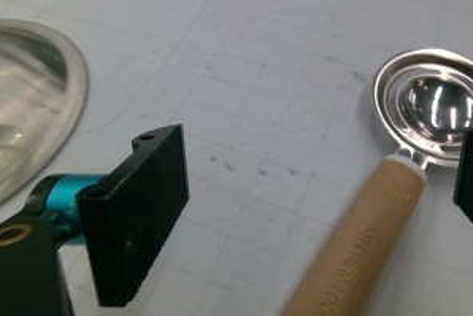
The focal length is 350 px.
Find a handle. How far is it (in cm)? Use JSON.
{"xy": [364, 238], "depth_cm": 13.2}
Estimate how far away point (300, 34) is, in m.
0.223
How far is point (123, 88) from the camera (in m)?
0.193
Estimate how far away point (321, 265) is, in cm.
12.9
